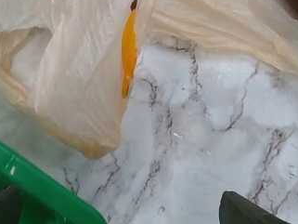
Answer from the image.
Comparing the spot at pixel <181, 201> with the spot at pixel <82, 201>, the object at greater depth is the spot at pixel <181, 201>.
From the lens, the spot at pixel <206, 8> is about 10 inches away.
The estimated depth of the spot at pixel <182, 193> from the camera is 10 inches.
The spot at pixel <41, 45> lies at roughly 9 inches from the camera.
